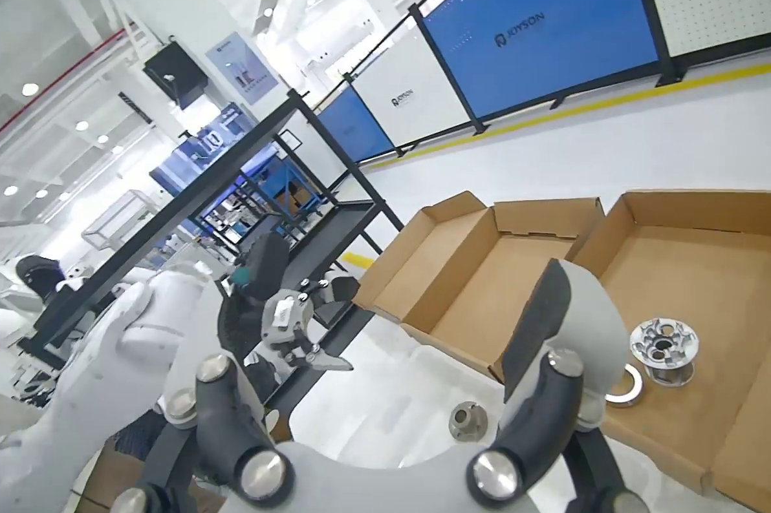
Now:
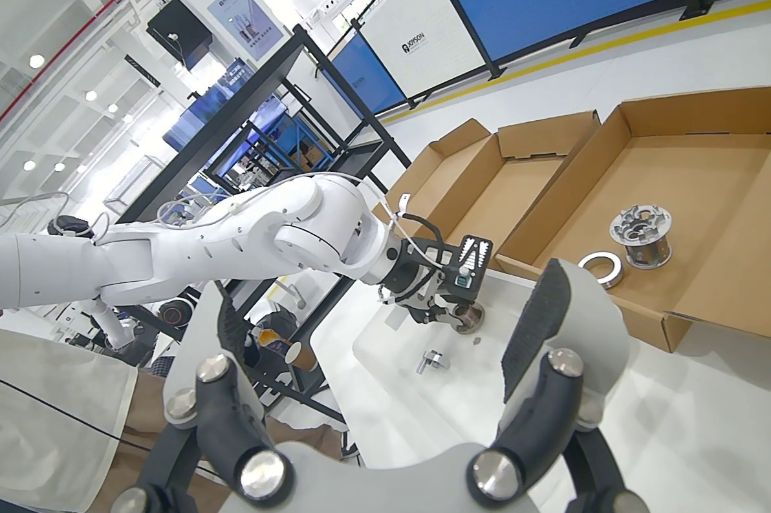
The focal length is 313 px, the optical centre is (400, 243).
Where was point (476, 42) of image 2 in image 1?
[461, 100]
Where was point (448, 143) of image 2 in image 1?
[442, 210]
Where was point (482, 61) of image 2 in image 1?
[467, 118]
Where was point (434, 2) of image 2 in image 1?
[424, 61]
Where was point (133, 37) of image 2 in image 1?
[130, 74]
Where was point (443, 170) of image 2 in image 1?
[437, 236]
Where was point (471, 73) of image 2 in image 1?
[456, 127]
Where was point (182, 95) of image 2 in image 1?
[173, 131]
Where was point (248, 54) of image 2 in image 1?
[242, 98]
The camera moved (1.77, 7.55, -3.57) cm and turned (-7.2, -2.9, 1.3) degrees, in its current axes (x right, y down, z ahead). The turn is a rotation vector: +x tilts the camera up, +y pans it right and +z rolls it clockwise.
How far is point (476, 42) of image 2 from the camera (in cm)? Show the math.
In image 1: (461, 100)
Lens distortion: too large to triangulate
Estimated depth: about 235.3 cm
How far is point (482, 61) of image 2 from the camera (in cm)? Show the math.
In image 1: (467, 118)
Lens distortion: small
With the camera's turn undone = (467, 118) rotated by (7.2, 2.9, -1.3) degrees = (485, 66)
Parallax in y = 66 - 61 = 5 px, too small to triangulate
Estimated depth: about 249.4 cm
